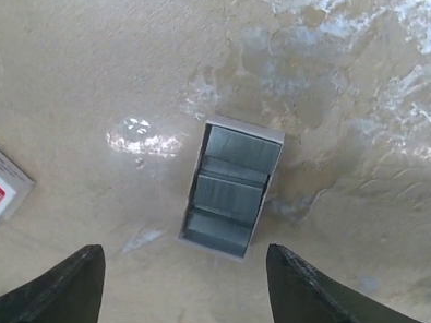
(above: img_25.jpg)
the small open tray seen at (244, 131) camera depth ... 16 centimeters
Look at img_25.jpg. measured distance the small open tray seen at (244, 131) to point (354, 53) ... 5 centimeters
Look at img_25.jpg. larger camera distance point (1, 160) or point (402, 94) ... Point (1, 160)
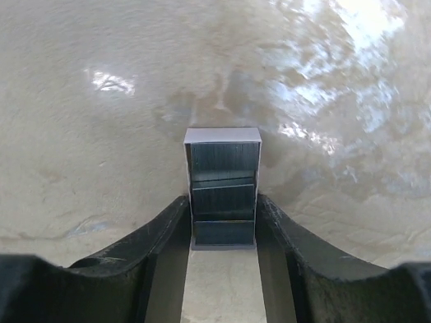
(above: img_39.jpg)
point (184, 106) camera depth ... 13 centimeters
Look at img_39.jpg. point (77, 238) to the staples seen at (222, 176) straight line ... 8 centimeters
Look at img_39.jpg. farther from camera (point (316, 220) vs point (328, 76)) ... Point (316, 220)
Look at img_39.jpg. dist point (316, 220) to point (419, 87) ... 7 centimeters
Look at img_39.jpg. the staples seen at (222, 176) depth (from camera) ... 13 centimeters
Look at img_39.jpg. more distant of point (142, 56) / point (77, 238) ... Point (77, 238)
